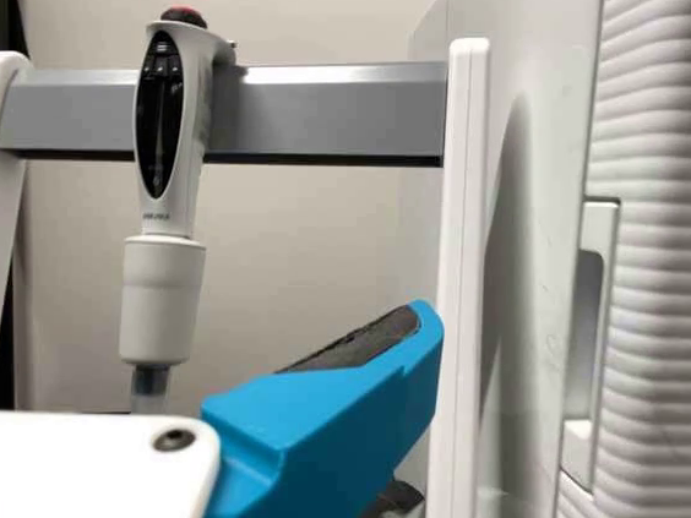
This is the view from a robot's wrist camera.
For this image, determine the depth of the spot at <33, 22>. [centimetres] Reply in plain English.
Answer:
It's roughly 107 cm from the lens.
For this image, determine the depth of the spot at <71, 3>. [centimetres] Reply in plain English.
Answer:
It's roughly 104 cm from the lens.
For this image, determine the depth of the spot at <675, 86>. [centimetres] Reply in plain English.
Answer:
It's roughly 18 cm from the lens.
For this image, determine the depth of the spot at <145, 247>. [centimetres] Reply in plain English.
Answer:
It's roughly 24 cm from the lens.
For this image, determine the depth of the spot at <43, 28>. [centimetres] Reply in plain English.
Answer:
It's roughly 106 cm from the lens.
